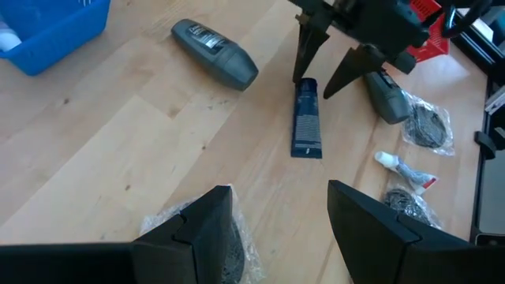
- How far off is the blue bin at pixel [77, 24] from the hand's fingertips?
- 24 cm
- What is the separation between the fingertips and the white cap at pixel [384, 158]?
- 31 cm
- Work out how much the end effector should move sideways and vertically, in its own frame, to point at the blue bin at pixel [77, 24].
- 17 cm left, then 8 cm up
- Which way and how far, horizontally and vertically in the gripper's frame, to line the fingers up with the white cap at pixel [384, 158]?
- 17 cm right, then 9 cm down
